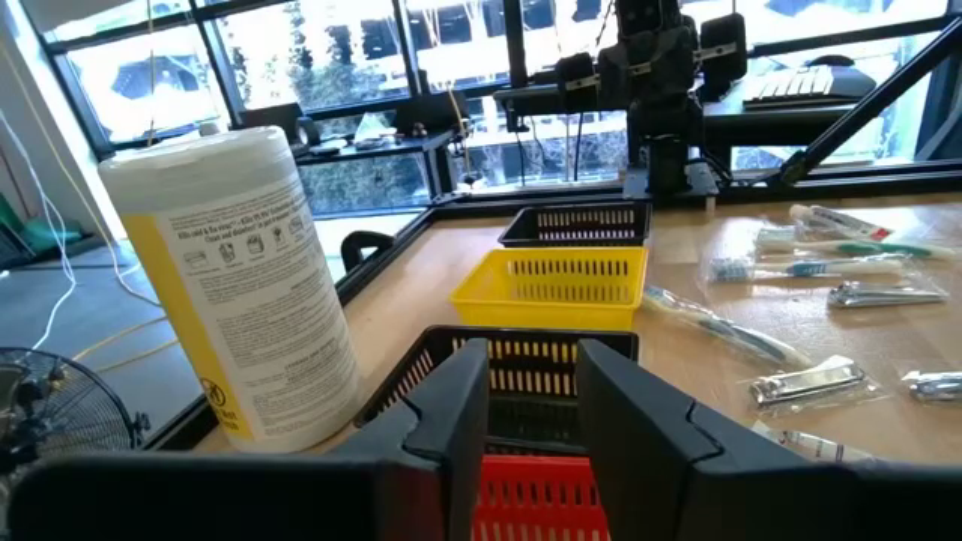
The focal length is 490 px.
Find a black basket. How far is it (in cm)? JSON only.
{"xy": [606, 224], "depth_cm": 57.8}
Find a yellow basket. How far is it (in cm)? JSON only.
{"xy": [543, 287], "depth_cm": 47.5}
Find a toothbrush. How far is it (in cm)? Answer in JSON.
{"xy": [753, 340], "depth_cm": 37.0}
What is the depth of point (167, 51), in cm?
315.5
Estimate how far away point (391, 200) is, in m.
3.707
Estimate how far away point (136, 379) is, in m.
2.178
